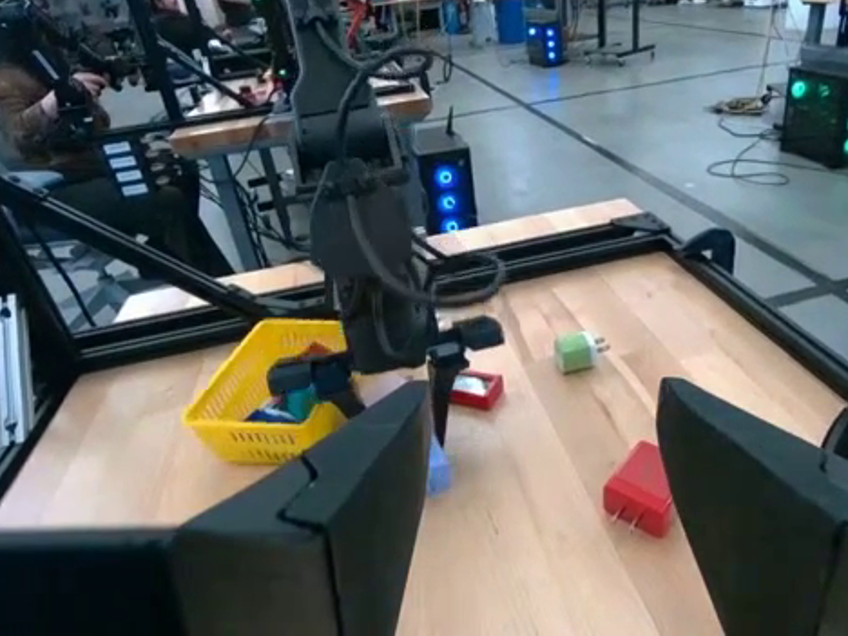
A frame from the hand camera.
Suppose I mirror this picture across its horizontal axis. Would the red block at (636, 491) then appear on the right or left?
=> right
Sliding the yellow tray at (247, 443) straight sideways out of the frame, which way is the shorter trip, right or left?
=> left
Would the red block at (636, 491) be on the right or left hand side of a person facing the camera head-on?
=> left
